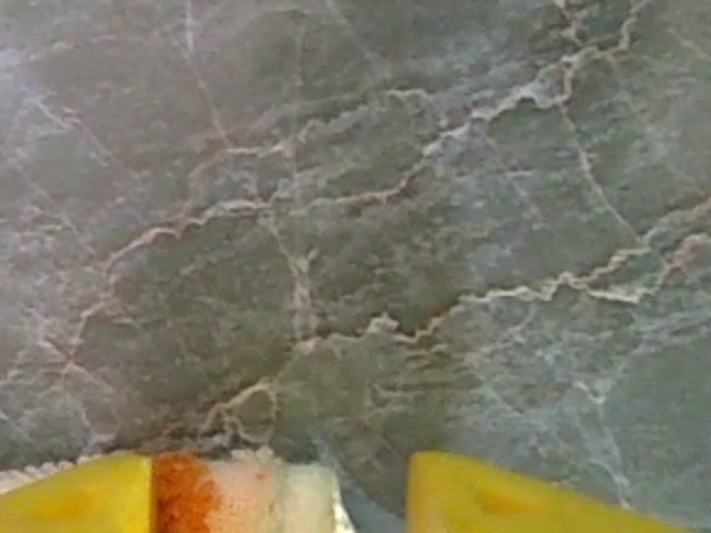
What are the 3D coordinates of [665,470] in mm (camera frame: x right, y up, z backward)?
(29, -19, -95)

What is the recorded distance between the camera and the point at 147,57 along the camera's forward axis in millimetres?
88

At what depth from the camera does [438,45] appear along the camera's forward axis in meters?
0.09

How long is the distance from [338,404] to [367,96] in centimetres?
3.1

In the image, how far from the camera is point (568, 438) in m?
0.10

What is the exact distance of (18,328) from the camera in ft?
0.33

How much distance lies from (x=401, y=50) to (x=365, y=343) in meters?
0.03

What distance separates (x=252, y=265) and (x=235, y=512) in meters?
0.02

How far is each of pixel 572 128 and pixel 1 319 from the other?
0.06 metres

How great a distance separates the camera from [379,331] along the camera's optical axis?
94 millimetres

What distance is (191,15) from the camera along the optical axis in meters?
0.09

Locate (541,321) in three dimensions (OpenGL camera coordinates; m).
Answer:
(0.017, -0.005, -0.092)

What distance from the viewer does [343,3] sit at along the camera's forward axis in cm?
8.4

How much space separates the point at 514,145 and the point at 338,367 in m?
0.03

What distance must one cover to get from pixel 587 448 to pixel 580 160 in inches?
1.10

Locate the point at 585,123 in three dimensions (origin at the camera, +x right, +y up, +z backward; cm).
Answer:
(2.0, 1.3, -8.5)

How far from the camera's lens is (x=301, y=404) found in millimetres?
98

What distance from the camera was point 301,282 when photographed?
94 mm
